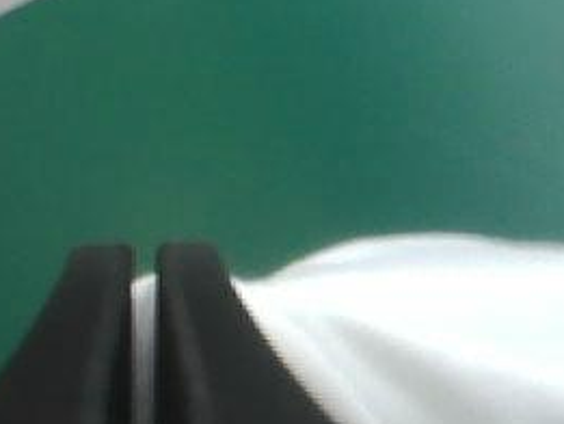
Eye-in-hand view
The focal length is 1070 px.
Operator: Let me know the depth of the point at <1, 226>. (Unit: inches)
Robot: 23.2
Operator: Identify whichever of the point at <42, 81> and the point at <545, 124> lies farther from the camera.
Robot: point at <42, 81>
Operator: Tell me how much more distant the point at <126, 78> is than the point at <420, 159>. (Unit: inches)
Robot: 4.0
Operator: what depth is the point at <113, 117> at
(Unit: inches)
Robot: 23.3
